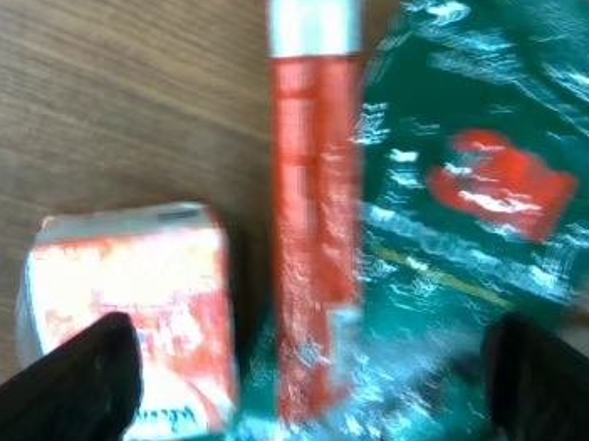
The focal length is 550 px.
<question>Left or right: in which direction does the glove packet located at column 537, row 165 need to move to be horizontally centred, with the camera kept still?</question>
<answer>left</answer>
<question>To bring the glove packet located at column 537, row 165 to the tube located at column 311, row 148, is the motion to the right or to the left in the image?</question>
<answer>left</answer>
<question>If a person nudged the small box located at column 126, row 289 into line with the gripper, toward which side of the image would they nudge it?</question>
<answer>right</answer>
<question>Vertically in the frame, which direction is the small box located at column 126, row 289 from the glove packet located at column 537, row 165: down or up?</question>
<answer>down</answer>
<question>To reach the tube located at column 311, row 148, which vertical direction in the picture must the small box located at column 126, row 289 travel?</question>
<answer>up</answer>
